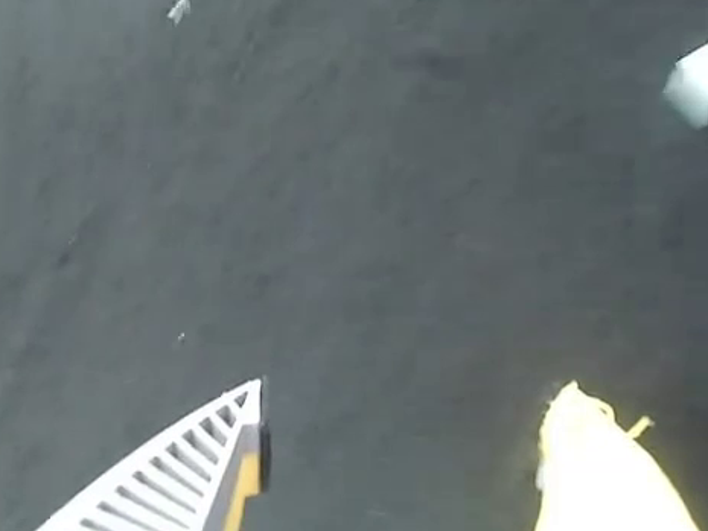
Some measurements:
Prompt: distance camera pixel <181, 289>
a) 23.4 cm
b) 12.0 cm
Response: a

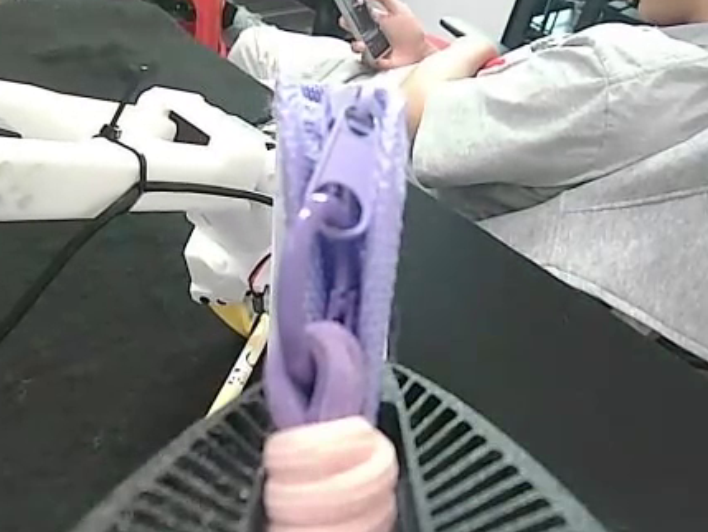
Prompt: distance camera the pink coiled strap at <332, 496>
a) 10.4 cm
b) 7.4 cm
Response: a

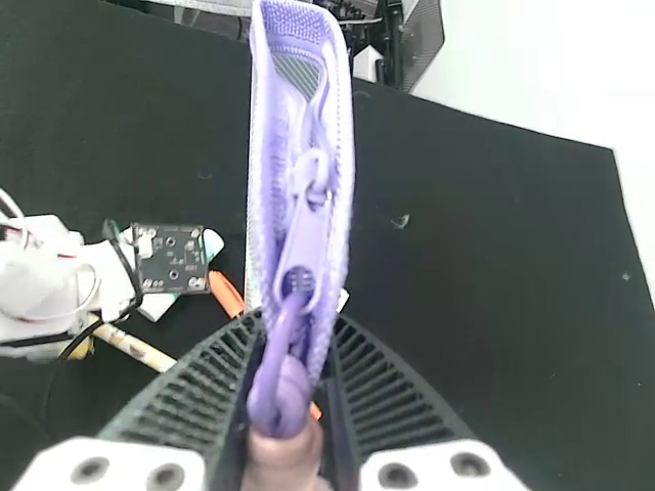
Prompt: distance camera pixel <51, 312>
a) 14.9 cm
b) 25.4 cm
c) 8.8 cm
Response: b

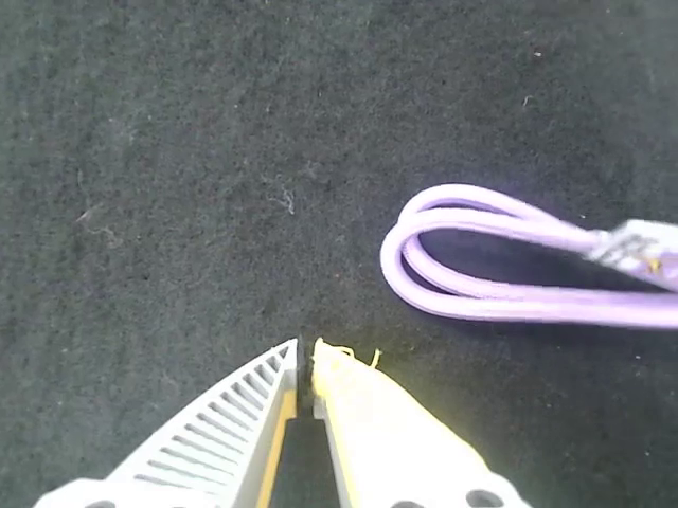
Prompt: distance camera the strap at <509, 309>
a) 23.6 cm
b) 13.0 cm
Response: b

